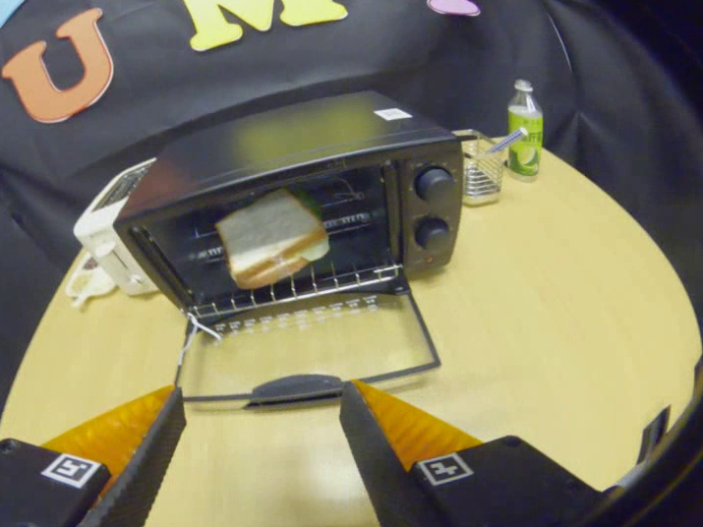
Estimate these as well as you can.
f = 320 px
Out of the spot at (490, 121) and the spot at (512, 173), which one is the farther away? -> The spot at (490, 121).
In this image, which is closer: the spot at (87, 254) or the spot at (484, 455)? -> The spot at (484, 455).
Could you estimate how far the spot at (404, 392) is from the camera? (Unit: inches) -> 10.9 inches.
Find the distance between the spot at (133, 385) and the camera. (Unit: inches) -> 11.3 inches.
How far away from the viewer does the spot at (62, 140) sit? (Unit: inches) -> 18.0 inches.
